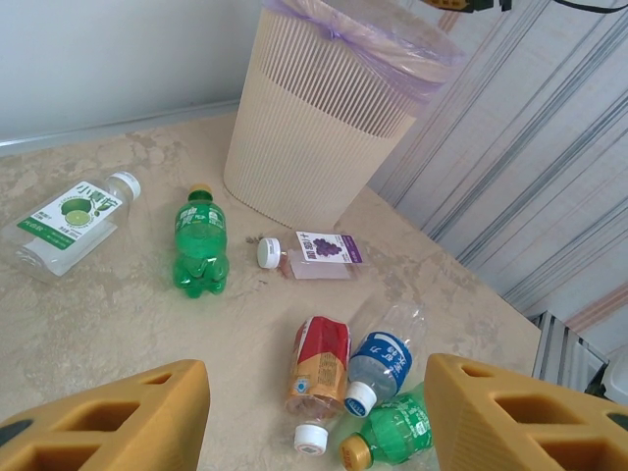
Question: gripper close to the green lime label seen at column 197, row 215: should it move right or left to back off?
Answer: Right.

Question: Which way along the left-right axis of the frame is the hand from the green bottle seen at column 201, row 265?
Answer: Right.

